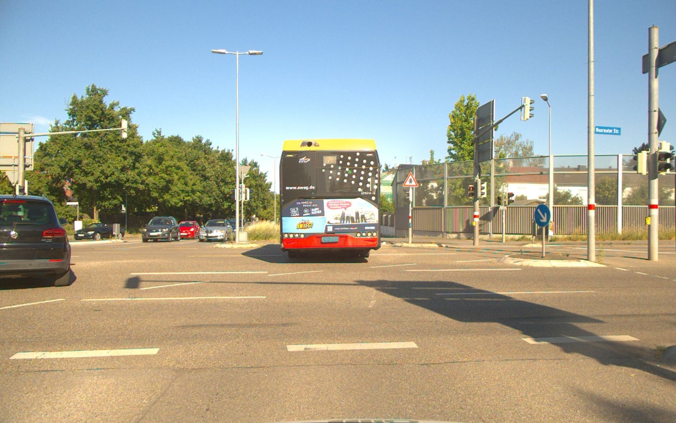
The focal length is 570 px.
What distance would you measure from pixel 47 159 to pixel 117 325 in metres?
50.8

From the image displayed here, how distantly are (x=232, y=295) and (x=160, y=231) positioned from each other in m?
29.2

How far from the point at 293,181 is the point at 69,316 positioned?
6695mm

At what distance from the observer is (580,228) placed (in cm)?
3572

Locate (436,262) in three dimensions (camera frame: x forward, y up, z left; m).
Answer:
(14.79, -1.36, -2.41)

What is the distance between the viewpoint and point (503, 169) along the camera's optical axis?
127 ft

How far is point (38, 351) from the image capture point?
6185 mm

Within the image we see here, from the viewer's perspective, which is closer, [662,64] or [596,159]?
[662,64]

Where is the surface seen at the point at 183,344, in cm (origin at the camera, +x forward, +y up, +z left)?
(643, -147, 180)

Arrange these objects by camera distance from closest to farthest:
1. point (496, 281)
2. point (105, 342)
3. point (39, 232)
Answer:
point (105, 342), point (39, 232), point (496, 281)

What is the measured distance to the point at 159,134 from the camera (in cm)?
7861

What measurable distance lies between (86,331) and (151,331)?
81 cm

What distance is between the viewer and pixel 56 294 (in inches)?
391

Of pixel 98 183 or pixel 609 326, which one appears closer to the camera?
pixel 609 326

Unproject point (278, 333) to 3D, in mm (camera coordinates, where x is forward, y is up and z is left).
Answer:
(7102, -1488, 811)

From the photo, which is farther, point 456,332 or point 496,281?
point 496,281

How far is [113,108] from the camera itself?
5769 cm

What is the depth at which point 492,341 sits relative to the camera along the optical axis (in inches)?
257

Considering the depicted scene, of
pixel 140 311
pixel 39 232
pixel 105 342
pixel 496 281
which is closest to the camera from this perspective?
pixel 105 342

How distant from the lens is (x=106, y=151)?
54086 millimetres

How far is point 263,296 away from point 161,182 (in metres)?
57.7

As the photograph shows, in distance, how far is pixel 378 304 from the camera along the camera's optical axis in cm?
899

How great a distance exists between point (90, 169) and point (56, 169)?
11.0ft
